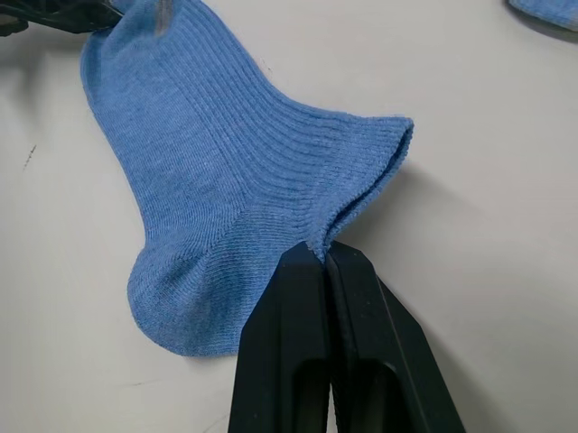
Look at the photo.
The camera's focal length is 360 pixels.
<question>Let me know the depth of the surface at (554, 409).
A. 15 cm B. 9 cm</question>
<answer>B.</answer>
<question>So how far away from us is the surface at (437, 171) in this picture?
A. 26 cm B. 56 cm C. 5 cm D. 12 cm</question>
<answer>D.</answer>
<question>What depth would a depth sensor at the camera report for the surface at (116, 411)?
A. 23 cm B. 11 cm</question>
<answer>B.</answer>
